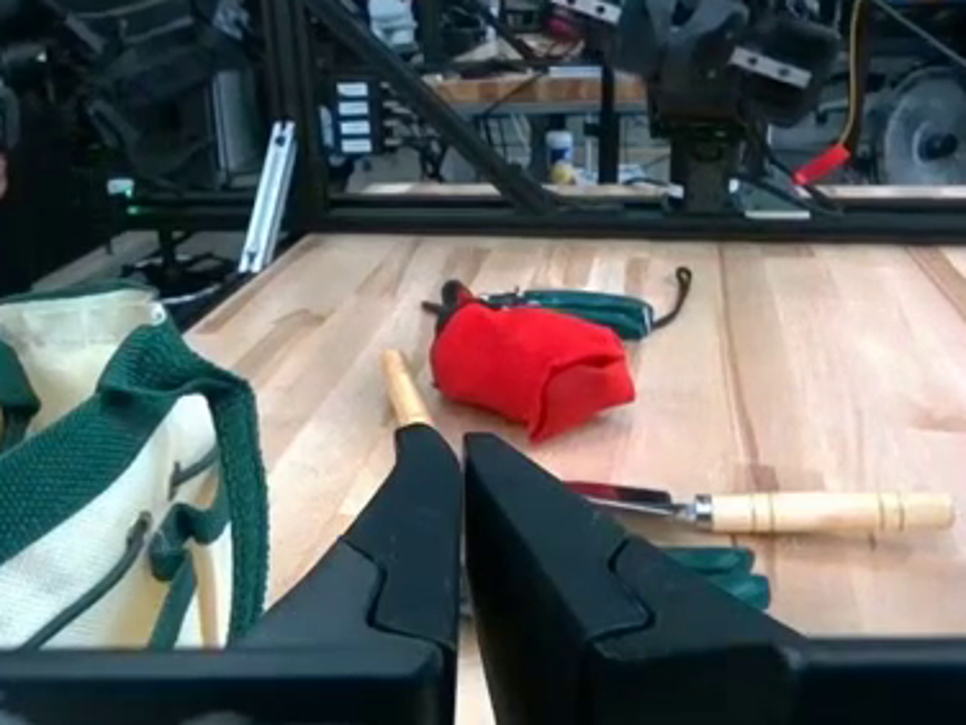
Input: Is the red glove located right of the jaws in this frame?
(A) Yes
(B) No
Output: A
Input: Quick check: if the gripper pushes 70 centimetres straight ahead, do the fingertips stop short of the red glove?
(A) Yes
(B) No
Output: B
